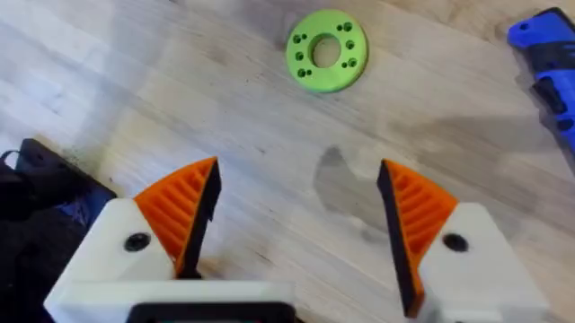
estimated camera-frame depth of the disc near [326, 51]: 37.6cm
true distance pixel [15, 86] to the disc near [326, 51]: 53.8cm
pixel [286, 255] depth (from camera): 41.1cm
